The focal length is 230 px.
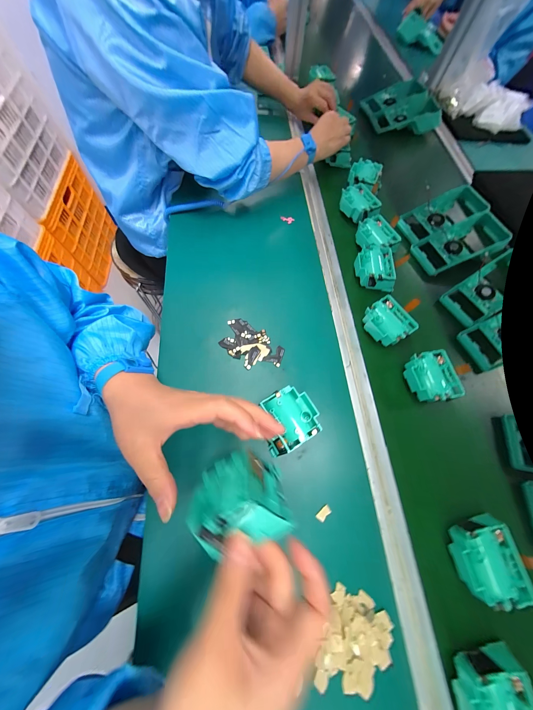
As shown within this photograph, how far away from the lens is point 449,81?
728mm

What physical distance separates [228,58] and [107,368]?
2.714 feet

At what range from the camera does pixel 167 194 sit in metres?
0.51

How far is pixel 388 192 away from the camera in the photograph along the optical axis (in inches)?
35.83

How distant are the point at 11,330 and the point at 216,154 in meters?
0.39

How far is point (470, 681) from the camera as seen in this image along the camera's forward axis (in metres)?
0.23

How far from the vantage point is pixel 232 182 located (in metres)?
0.41

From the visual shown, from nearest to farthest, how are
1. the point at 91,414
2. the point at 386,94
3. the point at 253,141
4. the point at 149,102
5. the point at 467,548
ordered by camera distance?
the point at 91,414, the point at 467,548, the point at 149,102, the point at 253,141, the point at 386,94

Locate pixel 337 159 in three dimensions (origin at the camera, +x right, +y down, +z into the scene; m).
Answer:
(0.179, -0.492, 0.569)

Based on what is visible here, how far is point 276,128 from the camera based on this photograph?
66.4 cm

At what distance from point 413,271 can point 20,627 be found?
693 millimetres

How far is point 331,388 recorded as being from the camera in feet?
1.34

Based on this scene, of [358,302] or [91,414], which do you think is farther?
[358,302]

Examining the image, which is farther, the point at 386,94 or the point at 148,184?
the point at 386,94

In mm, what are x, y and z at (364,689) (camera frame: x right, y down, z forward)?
(105, 357, 241)

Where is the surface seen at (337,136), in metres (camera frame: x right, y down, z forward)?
(0.160, -0.492, 0.507)

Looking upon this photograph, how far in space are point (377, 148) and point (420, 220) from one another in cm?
47.7

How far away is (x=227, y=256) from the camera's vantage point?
22.63 inches

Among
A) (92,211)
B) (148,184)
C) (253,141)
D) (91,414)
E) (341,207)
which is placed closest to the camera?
(91,414)

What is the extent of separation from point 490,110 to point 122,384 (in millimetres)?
1223

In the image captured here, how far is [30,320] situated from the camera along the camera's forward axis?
0.19m

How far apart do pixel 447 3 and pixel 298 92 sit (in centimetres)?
106.9
